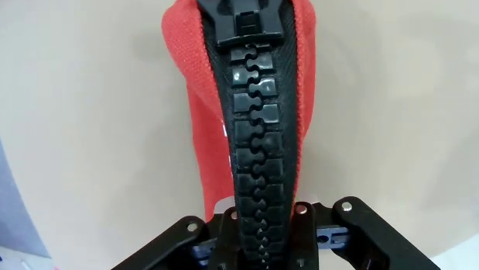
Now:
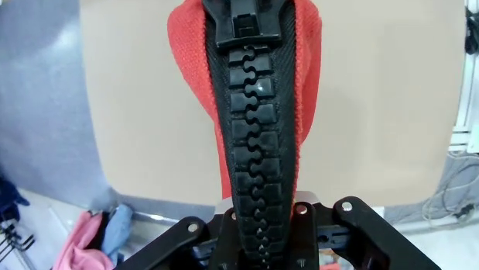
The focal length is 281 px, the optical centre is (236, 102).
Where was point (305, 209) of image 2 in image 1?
on the gripper
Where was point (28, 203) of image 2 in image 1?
[0, 258]
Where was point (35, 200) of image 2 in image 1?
[6, 255]
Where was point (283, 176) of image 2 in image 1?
on the gripper
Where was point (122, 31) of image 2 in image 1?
[47, 21]
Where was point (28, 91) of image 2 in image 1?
out of view
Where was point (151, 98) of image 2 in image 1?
[118, 154]
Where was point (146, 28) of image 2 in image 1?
[94, 6]
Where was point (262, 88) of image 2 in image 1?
moved
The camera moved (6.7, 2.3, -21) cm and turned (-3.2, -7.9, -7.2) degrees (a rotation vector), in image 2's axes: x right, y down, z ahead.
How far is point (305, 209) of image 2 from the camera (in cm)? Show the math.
Match in image 1: it moves with the camera, so can't triangulate
Estimated depth: about 10.6 cm
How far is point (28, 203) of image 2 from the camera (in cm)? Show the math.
Match in image 1: (0, 258)
Lens distortion: too large to triangulate
Estimated depth: about 194.3 cm
